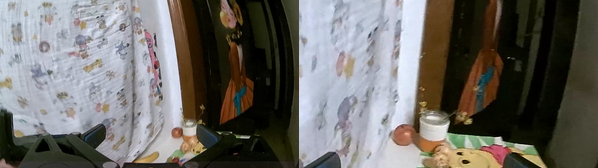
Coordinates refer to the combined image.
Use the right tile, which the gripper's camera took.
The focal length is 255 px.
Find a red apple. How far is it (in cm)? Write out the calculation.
Pixel: (402, 134)
Edge pixels: (403, 124), (403, 145)
Apparent span = 145 - 124 = 21 px
Actual span ≈ 6.3 cm
Depth = focal length × actual span / apparent span = 255 × 6.3 / 21 = 76.5 cm
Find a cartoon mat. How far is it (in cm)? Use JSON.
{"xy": [485, 164], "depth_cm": 68.1}
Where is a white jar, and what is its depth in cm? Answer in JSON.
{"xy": [433, 126], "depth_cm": 69.2}
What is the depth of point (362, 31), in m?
0.323
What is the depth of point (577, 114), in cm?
143.5
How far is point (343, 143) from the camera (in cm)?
31.5
